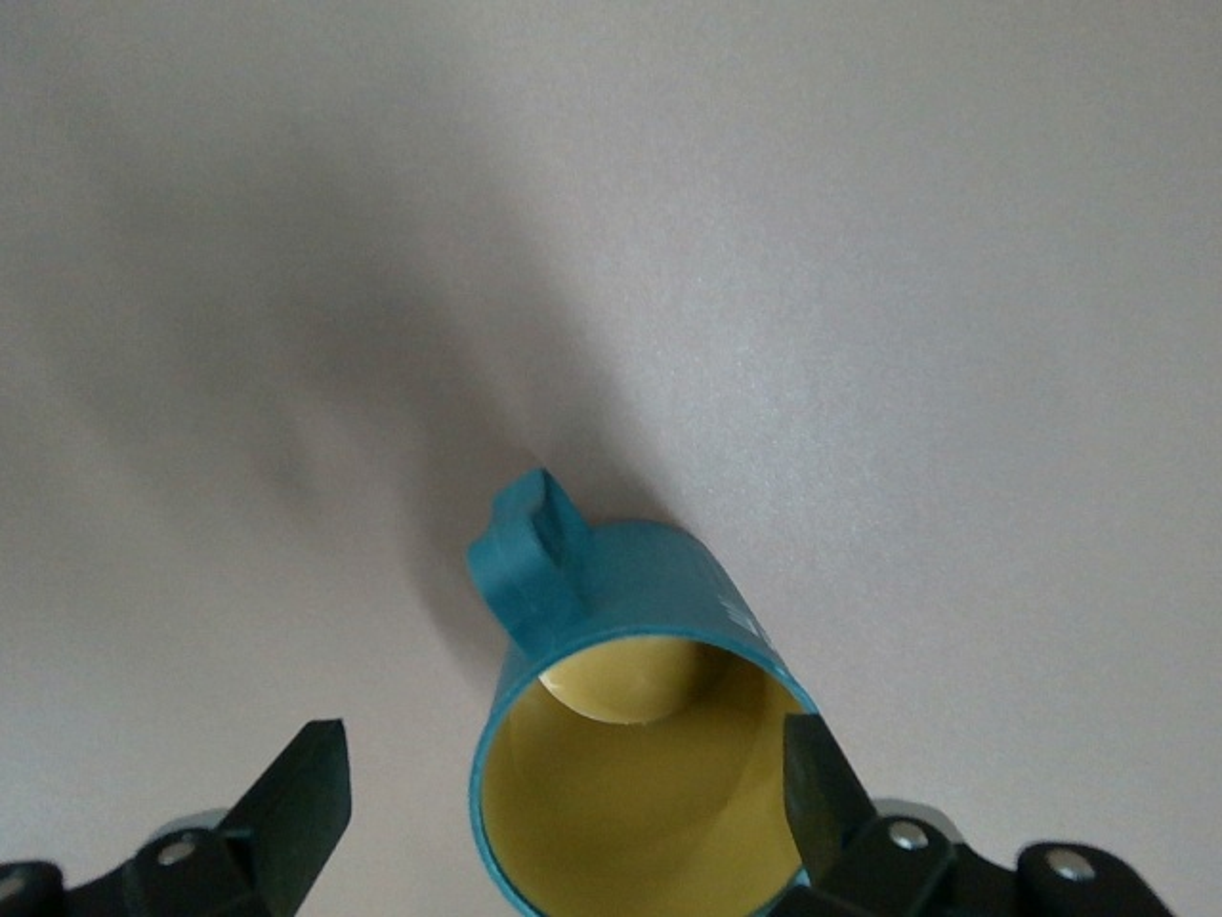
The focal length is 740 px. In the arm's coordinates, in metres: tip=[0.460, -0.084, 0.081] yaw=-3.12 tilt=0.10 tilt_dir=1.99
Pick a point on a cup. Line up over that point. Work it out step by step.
Cup: at (650, 595)
Where the gripper would land: (570, 585)
Offset right in the picture ≈ 0.020 m
Offset up in the picture ≈ 0.026 m
Picture right, in the arm's axes = (cos(yaw), sin(yaw)) = (cos(-3.12), sin(-3.12)) = (-1.000, -0.022)
Picture up, in the arm's axes = (-sin(yaw), cos(yaw)) = (0.022, -1.000)
Move = offset right × picture right + offset up × picture up = 0.020 × (-1.000, -0.022) + 0.026 × (0.022, -1.000) = (-0.019, -0.026) m
New position = tip + move = (0.460, -0.084) + (-0.019, -0.026) = (0.441, -0.110) m
Distance to move = √((-0.019)² + (-0.026)²) = 0.032 m
Lined up already (within 0.02 m)? 0.032 ≥ 0.02, so no
